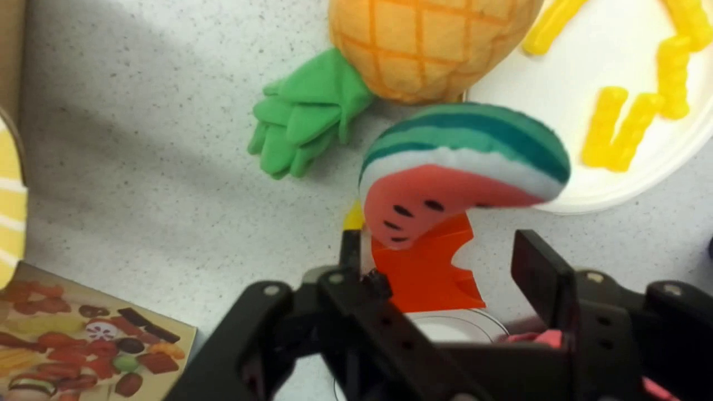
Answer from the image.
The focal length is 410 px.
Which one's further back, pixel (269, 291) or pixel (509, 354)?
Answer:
pixel (269, 291)
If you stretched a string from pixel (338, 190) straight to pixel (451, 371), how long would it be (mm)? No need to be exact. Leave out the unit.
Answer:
206
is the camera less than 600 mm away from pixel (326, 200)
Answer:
yes
